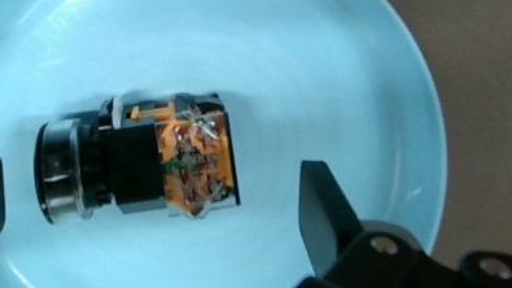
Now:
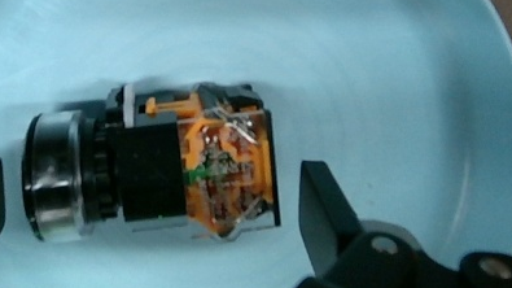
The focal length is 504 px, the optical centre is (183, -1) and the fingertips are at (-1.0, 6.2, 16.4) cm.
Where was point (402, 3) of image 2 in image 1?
[336, 23]
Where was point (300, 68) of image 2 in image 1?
[256, 78]
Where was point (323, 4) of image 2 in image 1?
[273, 26]
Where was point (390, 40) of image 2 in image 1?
[329, 54]
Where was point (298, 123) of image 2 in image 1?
[257, 122]
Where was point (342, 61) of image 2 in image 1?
[291, 71]
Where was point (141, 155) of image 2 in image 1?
[127, 151]
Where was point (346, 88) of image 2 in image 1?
[295, 93]
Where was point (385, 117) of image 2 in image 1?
[327, 114]
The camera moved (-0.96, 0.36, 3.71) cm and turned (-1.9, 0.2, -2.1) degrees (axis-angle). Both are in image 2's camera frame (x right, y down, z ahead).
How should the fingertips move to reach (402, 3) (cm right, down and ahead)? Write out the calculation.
Same point in image 1: (336, 23)
Lens distortion: small
With the camera's turn undone = (336, 23) rotated by (1.9, -0.2, 2.1) degrees = (333, 12)
Disparity in x = 333 - 402 = -69 px
Pixels from centre = 333 - 183 = 150 px
Depth = (focal length * move right - pixels from centre * move ahead) / disparity = (504 * (-0.96) - 150 * 3.71) / (-69) = (-483.84 - 556.5) / (-69) = -1040.34 / (-69) = 15.1 cm
Right of the camera = (x - centre x) * depth / focal length = (402 - 183) * 15.1 / 504 = 6.6 cm
Down from the camera = (y - centre y) * depth / focal length = (3 - (-1)) * 15.1 / 504 = 0.1 cm
Offset = (right, down, depth) - fingertips = (6.6, 0.1, 15.1) - (-1.0, 6.2, 16.4) = (7.6, -6.1, -1.3) cm
Between the fingers? no
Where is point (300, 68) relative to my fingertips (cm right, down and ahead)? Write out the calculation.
Same point in image 1: (256, 78)
Lens distortion: small
With the camera's turn undone = (256, 78) rotated by (1.9, -0.2, 2.1) degrees = (251, 63)
Disparity in x = 251 - 300 = -49 px
Pixels from centre = 251 - 183 = 68 px
Depth = (focal length * move right - pixels from centre * move ahead) / disparity = (504 * (-0.96) - 68 * 3.71) / (-49) = (-483.84 - 252.28) / (-49) = -736.12 / (-49) = 15.0 cm
Right of the camera = (x - centre x) * depth / focal length = (300 - 183) * 15.0 / 504 = 3.5 cm
Down from the camera = (y - centre y) * depth / focal length = (68 - (-1)) * 15.0 / 504 = 2.1 cm
Offset = (right, down, depth) - fingertips = (3.5, 2.1, 15.0) - (-1.0, 6.2, 16.4) = (4.5, -4.1, -1.4) cm
Between the fingers? no
